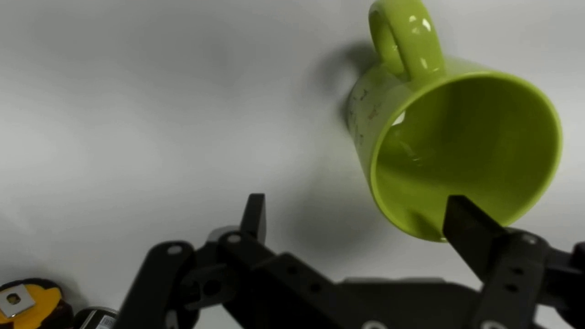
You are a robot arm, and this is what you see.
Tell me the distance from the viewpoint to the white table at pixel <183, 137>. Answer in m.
roughly 0.248 m
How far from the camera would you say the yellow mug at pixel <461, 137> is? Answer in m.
roughly 0.209 m
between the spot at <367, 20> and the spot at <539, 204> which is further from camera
the spot at <539, 204>
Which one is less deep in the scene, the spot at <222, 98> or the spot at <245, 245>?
the spot at <245, 245>
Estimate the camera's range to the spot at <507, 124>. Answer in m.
roughly 0.168 m
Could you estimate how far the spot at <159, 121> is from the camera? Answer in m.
roughly 0.242 m
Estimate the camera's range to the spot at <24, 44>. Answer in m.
roughly 0.222 m
